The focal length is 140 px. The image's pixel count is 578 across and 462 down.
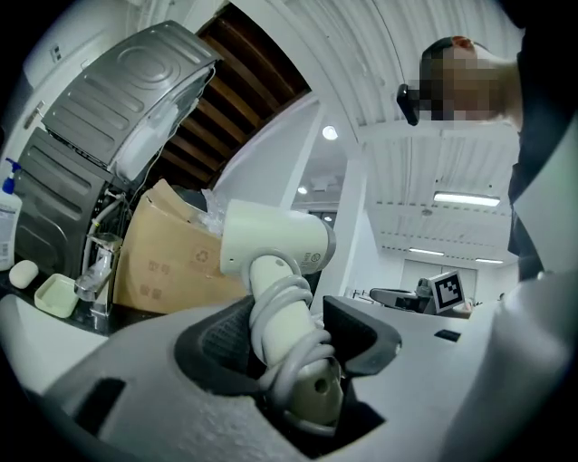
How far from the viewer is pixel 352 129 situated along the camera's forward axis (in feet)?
4.094

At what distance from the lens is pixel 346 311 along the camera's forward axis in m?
0.082

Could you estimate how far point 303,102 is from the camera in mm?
1315

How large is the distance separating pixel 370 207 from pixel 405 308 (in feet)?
10.948

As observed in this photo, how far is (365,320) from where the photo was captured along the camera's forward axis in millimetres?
67

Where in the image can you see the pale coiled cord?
(282, 296)

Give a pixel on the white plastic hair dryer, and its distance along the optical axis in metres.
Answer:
(272, 239), 0.120 metres

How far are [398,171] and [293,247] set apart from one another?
8.526 ft

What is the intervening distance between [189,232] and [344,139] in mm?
1826

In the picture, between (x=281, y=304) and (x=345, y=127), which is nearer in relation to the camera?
(x=281, y=304)

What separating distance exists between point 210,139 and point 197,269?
1.788 meters

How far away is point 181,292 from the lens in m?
0.295

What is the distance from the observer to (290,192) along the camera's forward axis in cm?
88.6

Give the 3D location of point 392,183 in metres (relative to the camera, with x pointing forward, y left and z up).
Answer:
(2.041, -1.870, 0.854)

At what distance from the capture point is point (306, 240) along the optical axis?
0.419 feet

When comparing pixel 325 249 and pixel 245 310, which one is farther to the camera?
pixel 325 249

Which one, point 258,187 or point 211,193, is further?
point 258,187

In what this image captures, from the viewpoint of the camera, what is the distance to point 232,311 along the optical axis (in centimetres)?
8.1

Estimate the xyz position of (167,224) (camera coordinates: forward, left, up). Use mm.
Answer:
(254, 282, 15)
